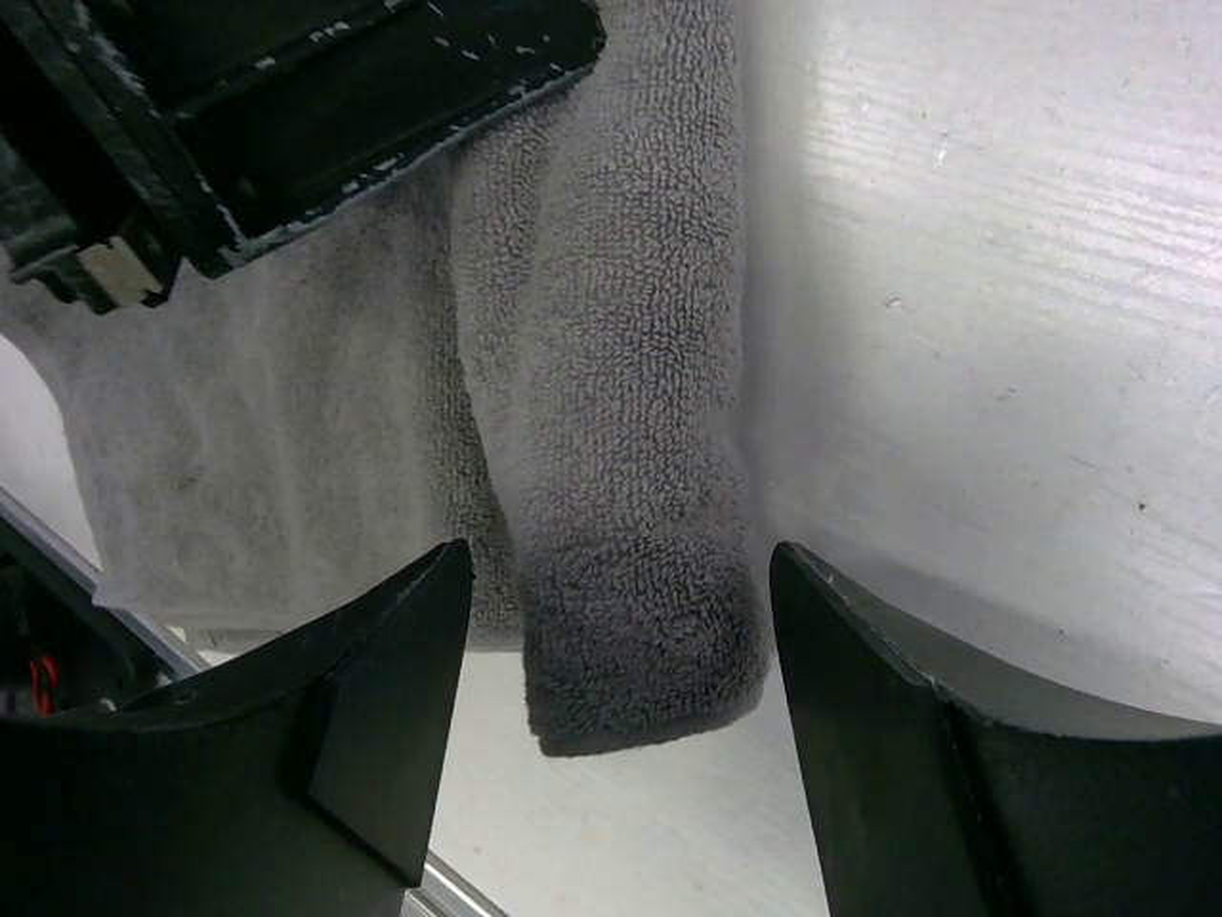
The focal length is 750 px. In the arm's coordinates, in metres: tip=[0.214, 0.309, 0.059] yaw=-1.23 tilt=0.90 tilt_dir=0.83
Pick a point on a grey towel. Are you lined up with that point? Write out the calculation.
Grey towel: pixel (489, 362)
Where the gripper would land, going straight down: (619, 560)
Gap right in the picture ≈ -0.030 m
Gap up in the picture ≈ 0.039 m
Picture right, in the arm's axes = (cos(yaw), sin(yaw)) = (cos(-1.23), sin(-1.23)) = (0.334, -0.942)
Picture up, in the arm's axes = (-sin(yaw), cos(yaw)) = (0.942, 0.334)
Move = gap right × picture right + gap up × picture up = -0.030 × (0.334, -0.942) + 0.039 × (0.942, 0.334) = (0.027, 0.041) m
Goal = tip + move = (0.214, 0.309) + (0.027, 0.041) = (0.241, 0.350) m
Length of the move = √(0.027² + 0.041²) = 0.049 m
Lined up (within 0.02 m)? 0.049 ≥ 0.02, so no
